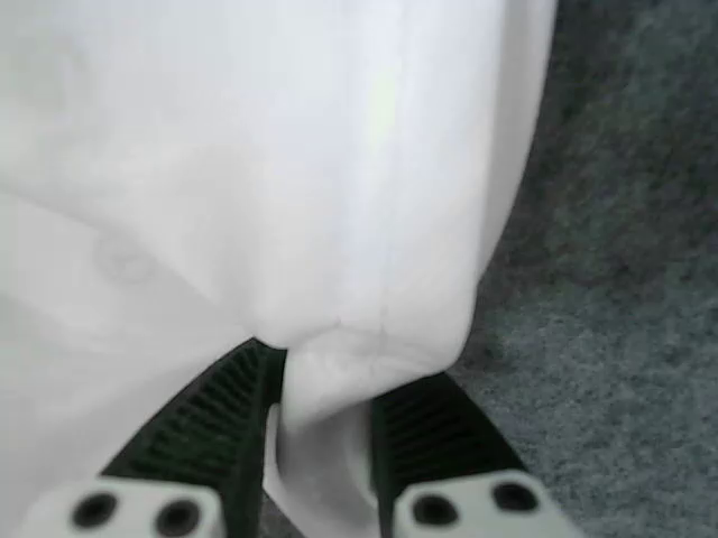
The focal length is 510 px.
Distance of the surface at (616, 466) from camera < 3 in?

Nope

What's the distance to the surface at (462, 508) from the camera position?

7 cm

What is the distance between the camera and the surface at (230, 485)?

8 cm

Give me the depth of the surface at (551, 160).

9 cm

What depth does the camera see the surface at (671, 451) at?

12 cm

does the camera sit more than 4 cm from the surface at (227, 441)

Yep

